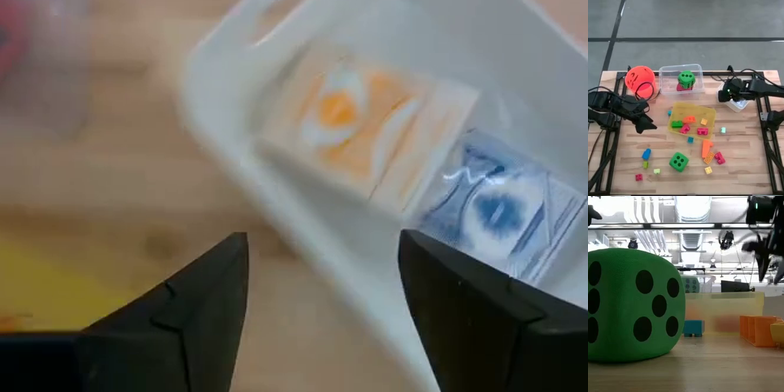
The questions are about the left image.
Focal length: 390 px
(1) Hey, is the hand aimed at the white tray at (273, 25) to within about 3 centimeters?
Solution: No.
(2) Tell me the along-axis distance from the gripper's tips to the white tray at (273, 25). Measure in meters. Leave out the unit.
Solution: 0.092
